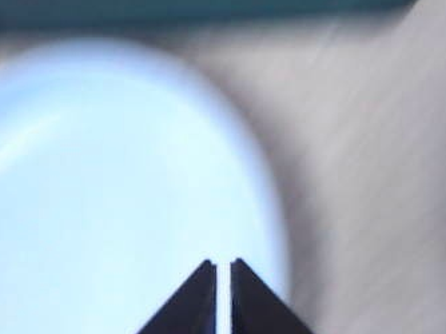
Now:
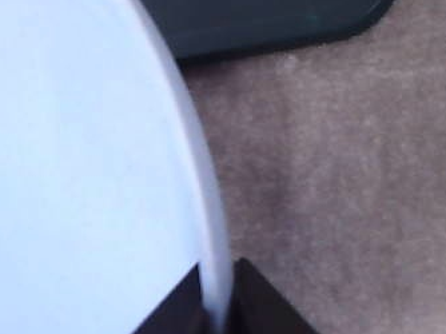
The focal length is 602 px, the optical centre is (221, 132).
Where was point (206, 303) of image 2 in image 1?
on the gripper
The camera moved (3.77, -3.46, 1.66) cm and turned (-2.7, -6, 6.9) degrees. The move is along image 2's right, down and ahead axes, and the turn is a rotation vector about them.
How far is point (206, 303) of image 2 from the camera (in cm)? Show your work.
Match in image 1: it moves with the camera, so can't triangulate
Depth by eye ≈ 10.1 cm
